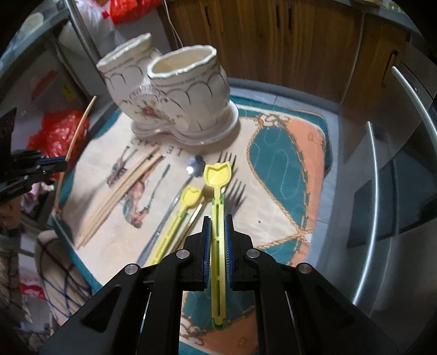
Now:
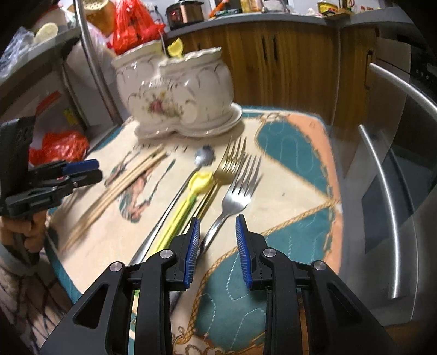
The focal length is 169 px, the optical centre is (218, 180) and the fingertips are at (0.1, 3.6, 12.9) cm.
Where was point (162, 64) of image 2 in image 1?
[151, 73]
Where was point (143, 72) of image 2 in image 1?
[132, 78]
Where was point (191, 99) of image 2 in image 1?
[181, 115]
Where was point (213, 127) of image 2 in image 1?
[206, 136]
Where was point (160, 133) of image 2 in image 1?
[155, 134]
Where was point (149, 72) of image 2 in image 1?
[138, 78]
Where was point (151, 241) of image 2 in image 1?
[150, 249]
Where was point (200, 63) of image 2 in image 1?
[190, 77]
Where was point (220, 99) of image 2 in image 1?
[213, 109]
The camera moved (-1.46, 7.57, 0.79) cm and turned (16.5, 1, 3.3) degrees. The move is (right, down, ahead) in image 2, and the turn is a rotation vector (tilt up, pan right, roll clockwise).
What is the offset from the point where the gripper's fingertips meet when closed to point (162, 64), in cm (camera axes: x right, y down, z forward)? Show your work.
Same point in image 1: (151, 73)
Lens distortion: too large to triangulate
Estimated depth ~ 15.6 cm
Right of the camera ~ -6.6 cm
Down from the camera ~ -13.7 cm
Offset = (right, down, depth) - fingertips = (-6.6, -13.7, 15.6) - (0.1, 3.6, 12.9) = (-6.7, -17.3, 2.7) cm
Between the fingers? no
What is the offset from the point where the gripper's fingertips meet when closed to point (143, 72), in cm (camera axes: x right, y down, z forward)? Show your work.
Same point in image 1: (132, 78)
Lens distortion: too large to triangulate
Estimated depth ~ 17.3 cm
Right of the camera ~ -10.0 cm
Down from the camera ~ -14.3 cm
Offset = (right, down, depth) - fingertips = (-10.0, -14.3, 17.3) - (0.1, 3.6, 12.9) = (-10.1, -17.9, 4.4) cm
Between the fingers? no
